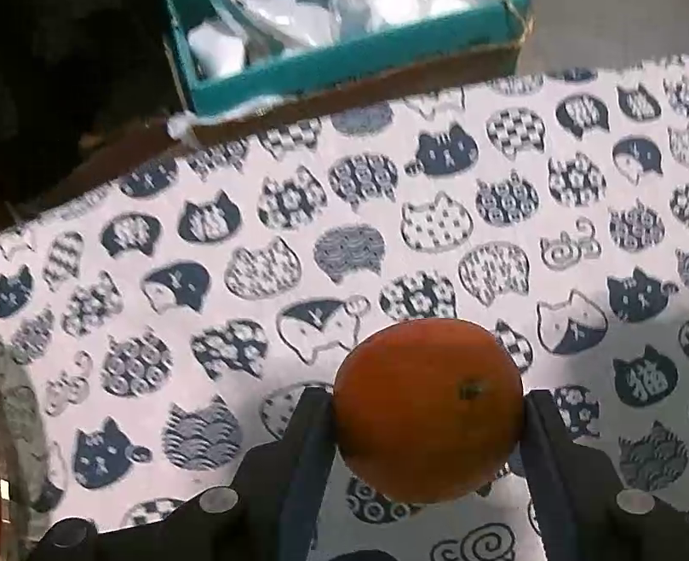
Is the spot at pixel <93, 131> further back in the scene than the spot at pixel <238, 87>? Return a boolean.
true
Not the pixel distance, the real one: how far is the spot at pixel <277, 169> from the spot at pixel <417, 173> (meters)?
about 0.088 m
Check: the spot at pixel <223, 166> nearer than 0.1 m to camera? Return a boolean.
false
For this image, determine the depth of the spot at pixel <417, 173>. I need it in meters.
about 0.318 m
